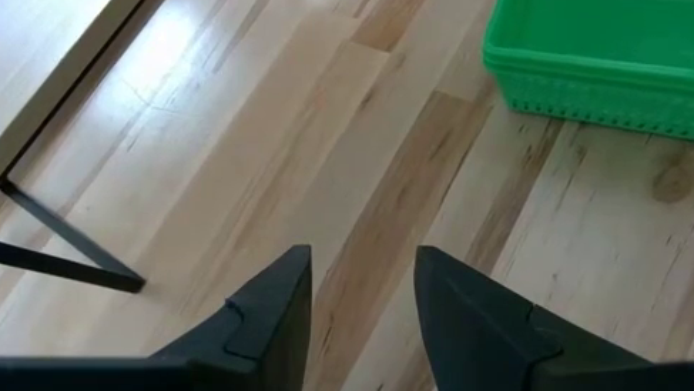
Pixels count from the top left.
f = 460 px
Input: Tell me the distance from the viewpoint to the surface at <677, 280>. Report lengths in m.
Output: 0.247m
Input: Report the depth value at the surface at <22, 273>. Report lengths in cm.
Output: 36.1cm
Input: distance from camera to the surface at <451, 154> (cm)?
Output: 30.6cm
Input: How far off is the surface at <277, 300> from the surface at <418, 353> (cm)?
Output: 21.0cm
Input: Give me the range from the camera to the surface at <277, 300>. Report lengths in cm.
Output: 7.6cm
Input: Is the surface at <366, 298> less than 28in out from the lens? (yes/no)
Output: Yes
